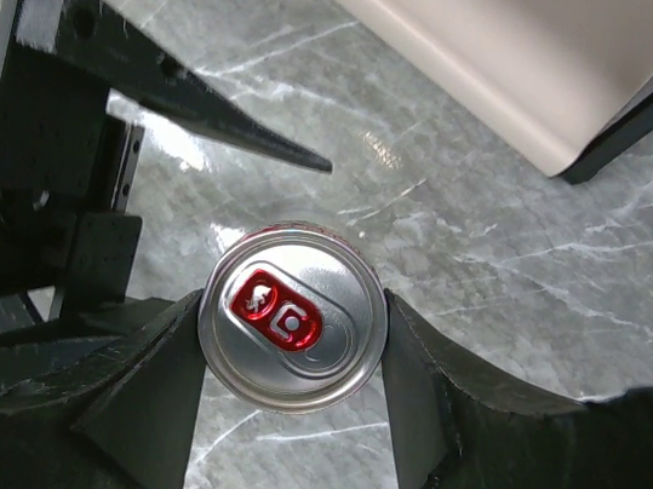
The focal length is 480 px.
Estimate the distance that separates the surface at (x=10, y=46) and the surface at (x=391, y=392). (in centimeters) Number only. 13.5
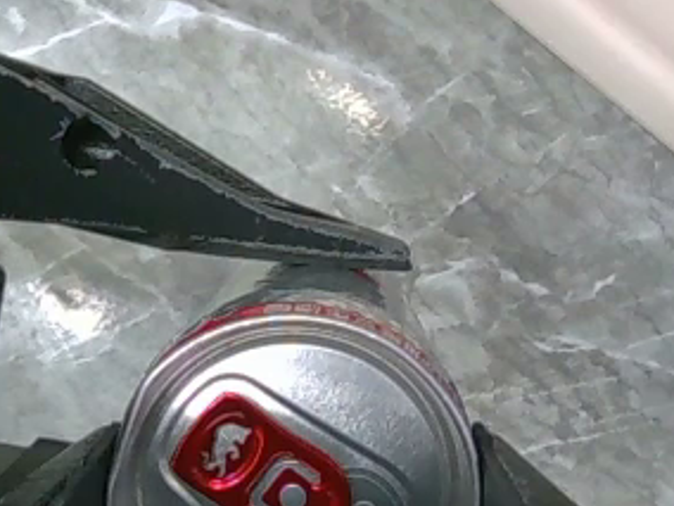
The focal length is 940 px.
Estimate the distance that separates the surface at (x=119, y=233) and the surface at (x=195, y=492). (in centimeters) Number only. 4.4
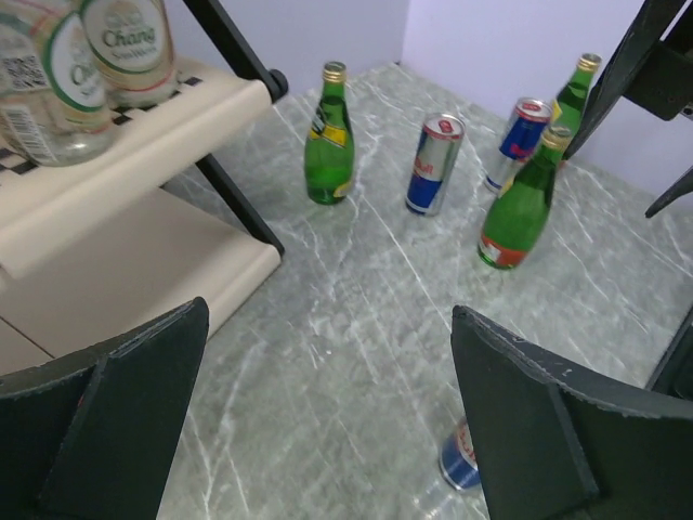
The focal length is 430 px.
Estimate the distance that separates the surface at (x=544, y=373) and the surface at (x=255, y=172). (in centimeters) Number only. 60.0
